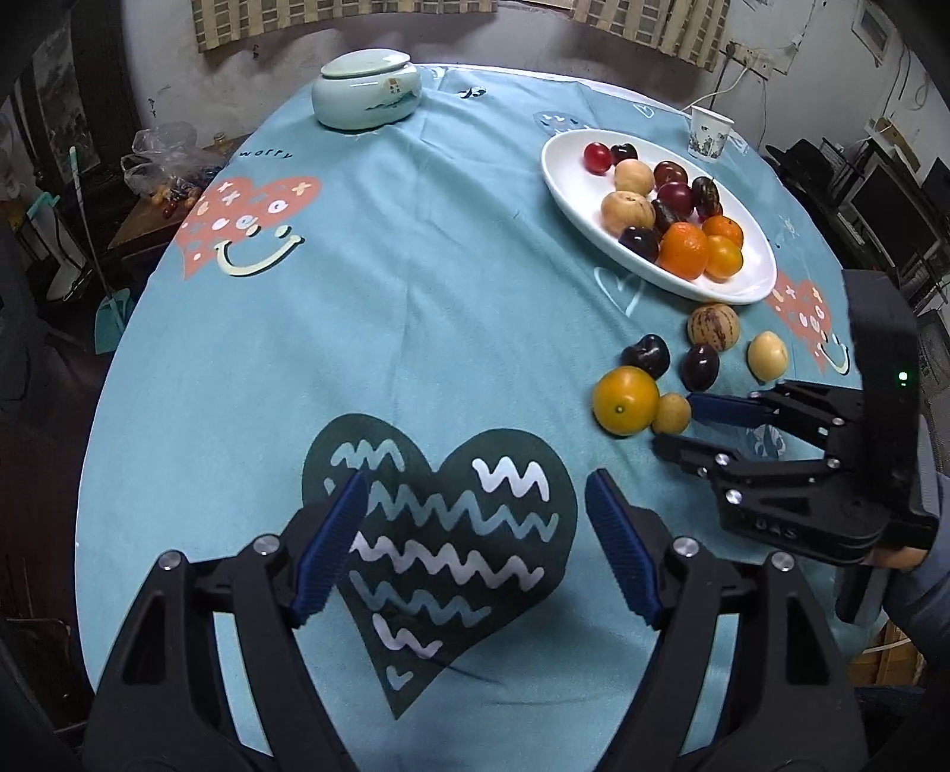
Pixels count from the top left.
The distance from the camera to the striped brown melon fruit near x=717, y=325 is 20.9 cm.
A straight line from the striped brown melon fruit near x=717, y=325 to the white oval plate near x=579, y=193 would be 17.6 cm long.
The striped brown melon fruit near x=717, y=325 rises 3.5 cm from the work surface.
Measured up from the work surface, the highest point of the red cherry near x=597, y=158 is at 3.0 cm.
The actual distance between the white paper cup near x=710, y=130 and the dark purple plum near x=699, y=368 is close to 43.8 cm.
